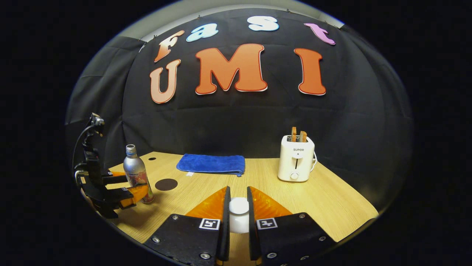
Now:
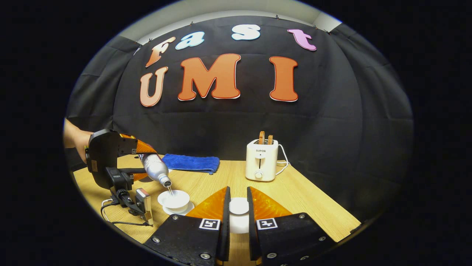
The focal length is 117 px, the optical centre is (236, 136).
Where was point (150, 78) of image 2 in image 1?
[161, 73]
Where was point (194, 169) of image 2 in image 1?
[219, 171]
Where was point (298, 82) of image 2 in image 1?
[325, 75]
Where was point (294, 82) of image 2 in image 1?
[321, 75]
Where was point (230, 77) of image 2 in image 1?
[254, 67]
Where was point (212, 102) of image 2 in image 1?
[236, 96]
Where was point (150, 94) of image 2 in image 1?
[162, 90]
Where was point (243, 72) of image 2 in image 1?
[269, 63]
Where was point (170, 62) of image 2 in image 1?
[183, 55]
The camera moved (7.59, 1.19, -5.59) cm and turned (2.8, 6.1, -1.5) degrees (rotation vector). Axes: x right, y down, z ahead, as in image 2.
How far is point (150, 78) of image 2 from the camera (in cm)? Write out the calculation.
Same point in image 1: (161, 73)
Lens distortion: too large to triangulate
Depth by eye ≈ 57.5 cm
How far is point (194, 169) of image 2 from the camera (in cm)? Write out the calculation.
Same point in image 1: (219, 171)
Lens distortion: too large to triangulate
Depth by eye ≈ 52.8 cm
